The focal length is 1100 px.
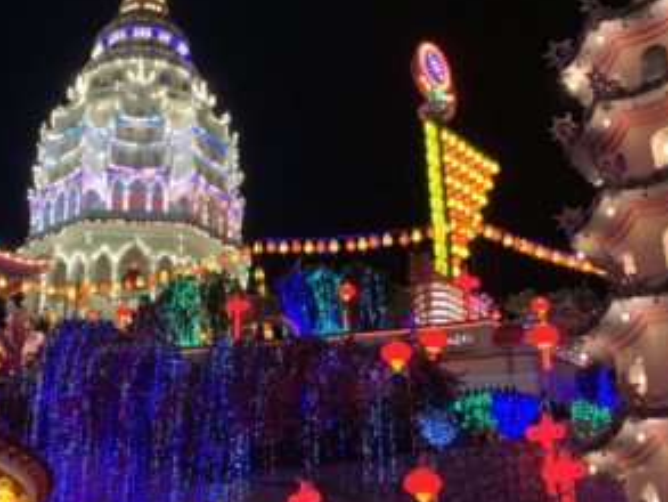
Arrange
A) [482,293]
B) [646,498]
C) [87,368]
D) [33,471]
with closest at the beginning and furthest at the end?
[33,471]
[646,498]
[87,368]
[482,293]

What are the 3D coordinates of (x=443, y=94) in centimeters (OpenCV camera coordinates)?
(500, -726, 5365)

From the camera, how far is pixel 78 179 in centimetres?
6738

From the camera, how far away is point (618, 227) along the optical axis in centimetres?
1981

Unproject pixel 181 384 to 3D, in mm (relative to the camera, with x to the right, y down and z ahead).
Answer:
(-5573, 4870, 39826)

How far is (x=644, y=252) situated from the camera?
19.4 metres

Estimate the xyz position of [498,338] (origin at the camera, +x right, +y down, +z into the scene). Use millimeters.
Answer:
(6243, 3429, 43588)

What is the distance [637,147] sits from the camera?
20.2m

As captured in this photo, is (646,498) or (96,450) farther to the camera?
(96,450)

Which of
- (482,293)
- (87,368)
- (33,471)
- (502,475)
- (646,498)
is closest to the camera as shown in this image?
(33,471)

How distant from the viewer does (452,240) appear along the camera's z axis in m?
51.1

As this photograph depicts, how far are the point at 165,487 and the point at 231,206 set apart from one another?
35758 mm

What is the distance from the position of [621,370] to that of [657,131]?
166 inches

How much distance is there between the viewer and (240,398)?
39236 mm

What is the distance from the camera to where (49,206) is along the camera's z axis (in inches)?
2672

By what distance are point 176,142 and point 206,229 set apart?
6.17 metres

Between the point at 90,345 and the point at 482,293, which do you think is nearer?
the point at 90,345

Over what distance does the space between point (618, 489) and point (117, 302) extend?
3172cm

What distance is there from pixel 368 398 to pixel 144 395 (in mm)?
8039

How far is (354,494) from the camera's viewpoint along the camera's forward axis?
3564 centimetres

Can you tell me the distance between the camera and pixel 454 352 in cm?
4543

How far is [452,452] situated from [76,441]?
1328cm

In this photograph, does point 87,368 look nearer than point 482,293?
Yes
